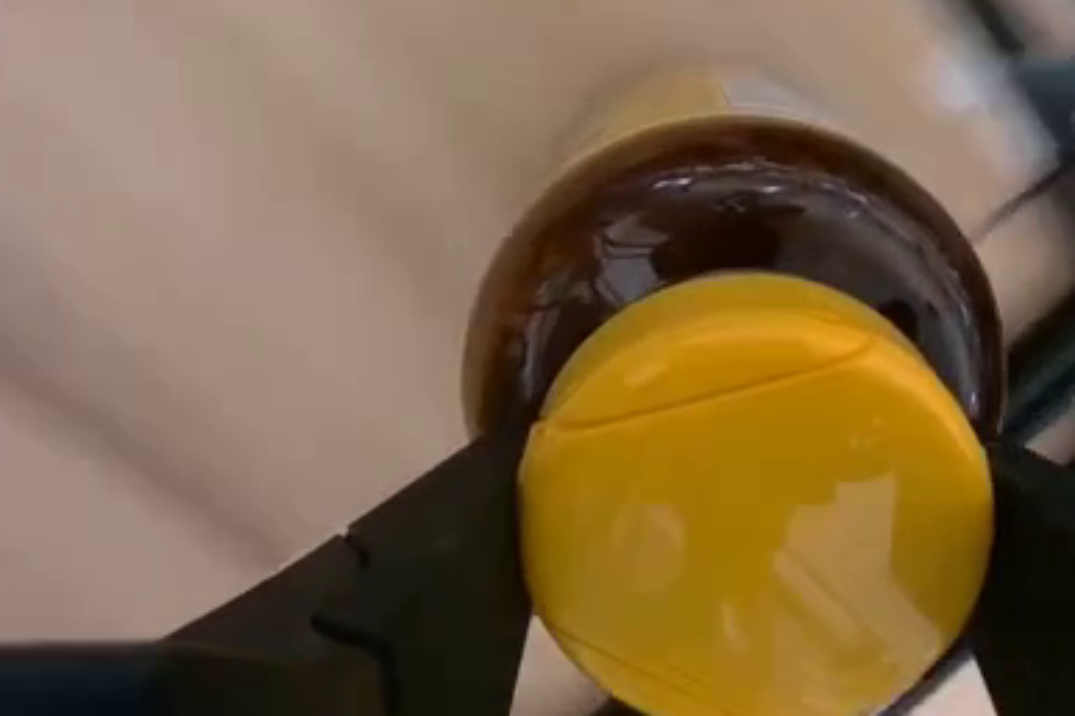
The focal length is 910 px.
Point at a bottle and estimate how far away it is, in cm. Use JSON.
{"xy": [733, 338], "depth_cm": 8.3}
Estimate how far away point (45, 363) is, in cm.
25.0
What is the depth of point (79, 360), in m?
0.251
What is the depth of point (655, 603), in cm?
8.7
